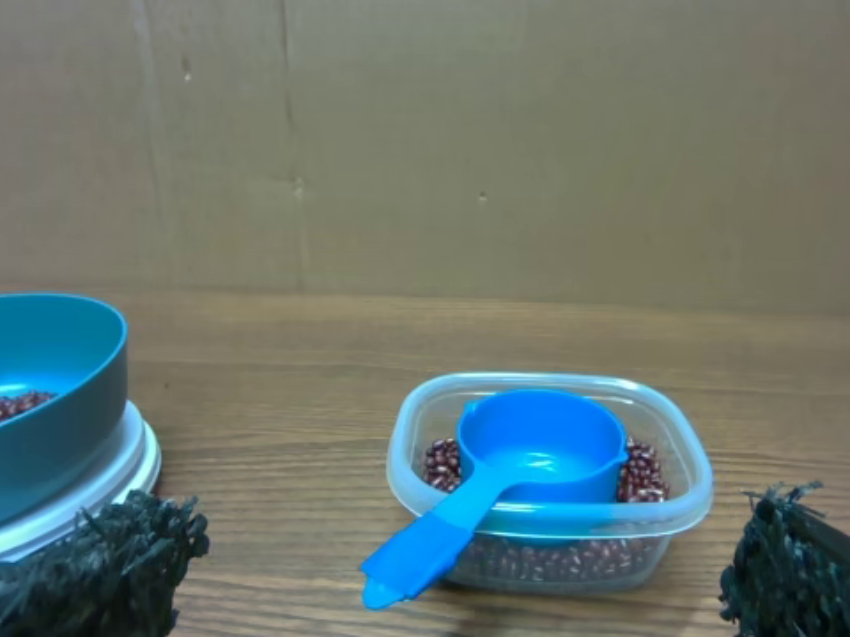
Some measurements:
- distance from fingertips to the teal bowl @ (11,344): 0.397 m
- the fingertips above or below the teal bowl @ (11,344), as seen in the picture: below
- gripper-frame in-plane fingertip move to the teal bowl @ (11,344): 0.294 m left, 0.096 m down
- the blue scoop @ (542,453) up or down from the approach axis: down
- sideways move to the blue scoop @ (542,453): 0.042 m right
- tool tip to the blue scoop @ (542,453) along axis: 0.203 m
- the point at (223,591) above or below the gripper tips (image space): below
